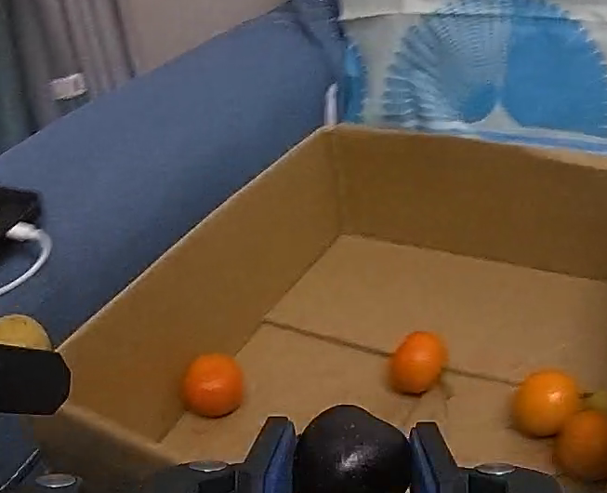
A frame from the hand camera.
Judging by eye, pixel column 326, row 100 is 77.5 centimeters from the camera.
The scene depth at pixel column 225, row 448 is 41.3 centimeters.
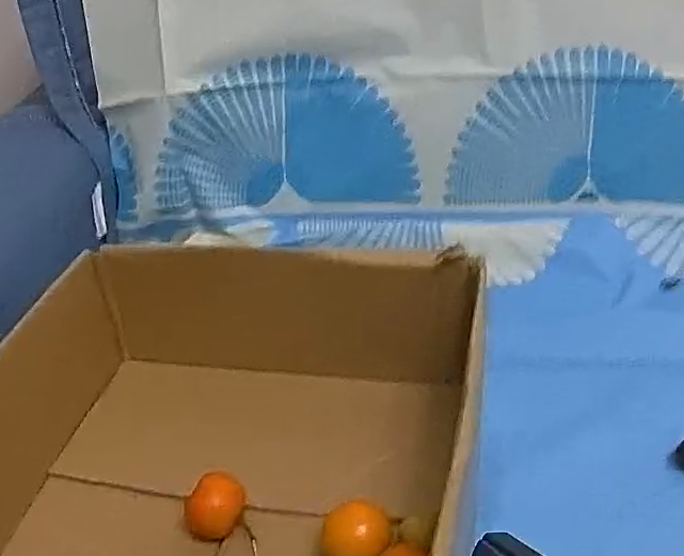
Judging by eye, pixel column 388, row 162 is 78.2 centimeters from the camera.
The scene depth at pixel column 38, row 337 is 50.1 centimeters.
